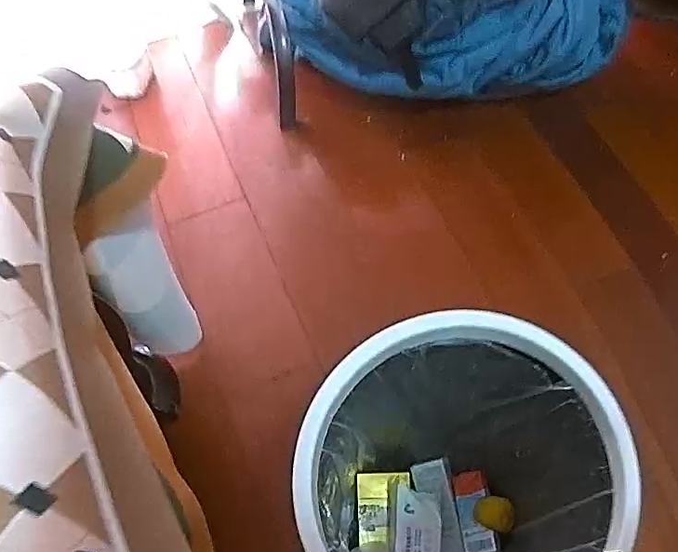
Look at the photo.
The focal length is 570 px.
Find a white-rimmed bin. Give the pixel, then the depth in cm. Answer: (611, 430), 37.5 centimetres
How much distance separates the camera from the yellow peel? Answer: 51.8 centimetres
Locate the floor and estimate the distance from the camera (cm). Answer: (667, 225), 82.2 centimetres
